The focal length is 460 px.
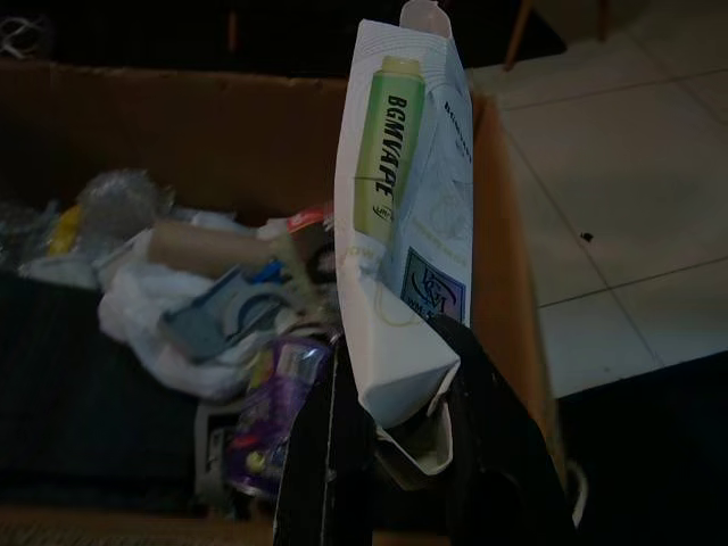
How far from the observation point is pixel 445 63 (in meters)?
0.133

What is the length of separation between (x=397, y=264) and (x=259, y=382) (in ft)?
0.739

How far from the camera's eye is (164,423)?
329mm

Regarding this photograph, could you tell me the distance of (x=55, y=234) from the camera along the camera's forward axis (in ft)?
1.328

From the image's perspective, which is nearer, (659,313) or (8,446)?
(8,446)

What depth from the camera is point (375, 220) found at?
9.5cm

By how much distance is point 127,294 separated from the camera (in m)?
0.347

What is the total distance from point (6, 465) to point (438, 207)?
0.320m

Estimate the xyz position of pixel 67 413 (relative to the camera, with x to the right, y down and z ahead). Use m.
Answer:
(-0.202, 0.100, 0.309)

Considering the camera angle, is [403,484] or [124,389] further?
[124,389]

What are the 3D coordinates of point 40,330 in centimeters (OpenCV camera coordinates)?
(-23.5, 4.6, 33.0)

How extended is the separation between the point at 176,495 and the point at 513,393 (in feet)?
1.037

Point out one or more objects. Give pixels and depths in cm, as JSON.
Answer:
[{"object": "white-and-green carton", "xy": [403, 216], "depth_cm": 11.0}]

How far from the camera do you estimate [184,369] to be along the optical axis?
326 millimetres

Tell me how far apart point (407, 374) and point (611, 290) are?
3.221 ft

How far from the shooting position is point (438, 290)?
117 mm

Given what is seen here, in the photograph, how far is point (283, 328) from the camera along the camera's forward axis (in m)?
0.333

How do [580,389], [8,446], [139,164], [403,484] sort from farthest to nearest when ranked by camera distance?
[580,389]
[139,164]
[8,446]
[403,484]
